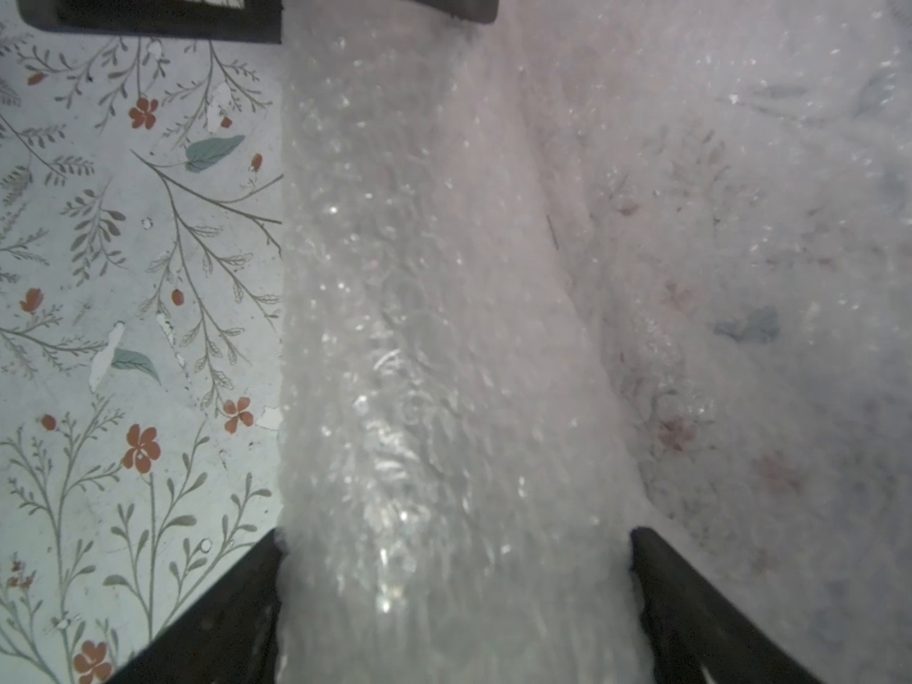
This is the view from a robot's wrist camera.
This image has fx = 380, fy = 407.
Prompt: Work out how far the bubble wrap at <651, 274> is from the camera's viewpoint. In cm, please. Just the number.
Response: 15.6

Prompt: what's the in-plane offset to the bubble wrap at <651, 274> from the tool tip's line
In cm, please. Just the number. Count right and up as positive.
Response: (+7.6, +3.9)

